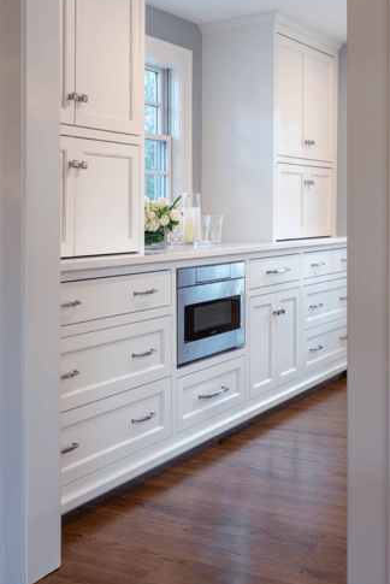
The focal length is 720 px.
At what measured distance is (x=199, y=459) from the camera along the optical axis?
3416 millimetres

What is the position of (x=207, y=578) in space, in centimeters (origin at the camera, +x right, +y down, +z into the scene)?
(4, 90, 224)

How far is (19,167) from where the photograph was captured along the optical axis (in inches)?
80.0

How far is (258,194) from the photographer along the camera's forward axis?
15.1ft

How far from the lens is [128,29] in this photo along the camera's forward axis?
3.13 metres

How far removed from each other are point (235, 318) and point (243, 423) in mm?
664

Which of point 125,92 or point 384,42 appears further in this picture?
point 125,92

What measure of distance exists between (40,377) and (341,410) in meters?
2.58

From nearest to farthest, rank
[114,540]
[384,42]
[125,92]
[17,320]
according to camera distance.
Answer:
[384,42]
[17,320]
[114,540]
[125,92]

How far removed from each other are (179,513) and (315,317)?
7.39ft

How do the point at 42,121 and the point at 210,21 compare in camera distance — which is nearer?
the point at 42,121

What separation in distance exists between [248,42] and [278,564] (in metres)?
3.29

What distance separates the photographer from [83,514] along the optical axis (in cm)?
277

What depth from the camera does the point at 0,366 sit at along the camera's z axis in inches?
82.3

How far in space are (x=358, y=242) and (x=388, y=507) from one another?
54 centimetres

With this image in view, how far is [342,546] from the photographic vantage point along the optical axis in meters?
2.45

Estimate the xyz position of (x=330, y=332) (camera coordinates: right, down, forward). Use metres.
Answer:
(0.94, 0.28, 4.95)

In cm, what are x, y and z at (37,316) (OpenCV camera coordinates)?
(-46, 7, 211)

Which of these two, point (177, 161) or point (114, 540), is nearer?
point (114, 540)

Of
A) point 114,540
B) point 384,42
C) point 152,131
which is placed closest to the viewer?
point 384,42

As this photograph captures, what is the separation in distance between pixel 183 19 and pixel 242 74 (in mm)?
490

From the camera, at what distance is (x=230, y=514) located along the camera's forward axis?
2.75m

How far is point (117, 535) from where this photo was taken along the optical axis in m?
2.57
